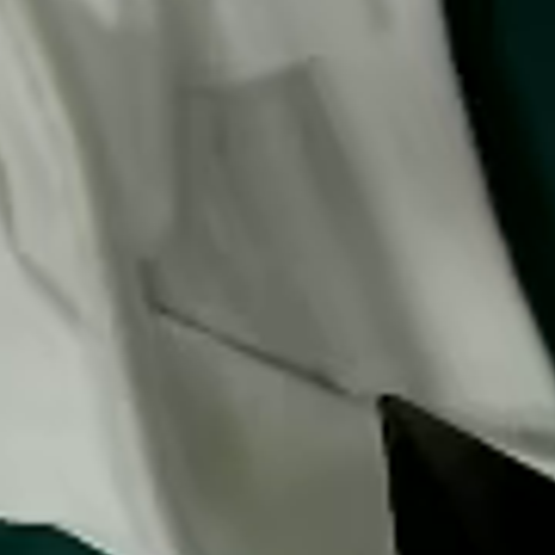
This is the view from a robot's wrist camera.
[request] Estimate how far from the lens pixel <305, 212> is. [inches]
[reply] Pixel <305, 212> sits about 9.2 in away.
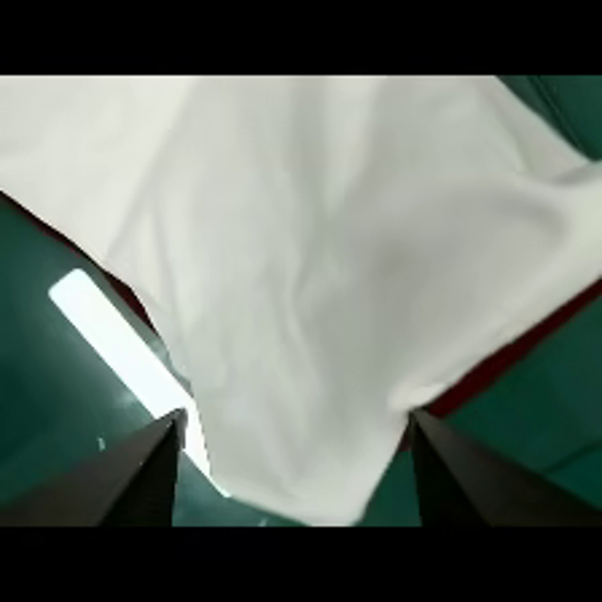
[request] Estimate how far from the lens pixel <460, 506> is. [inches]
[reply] Pixel <460, 506> sits about 5.0 in away.
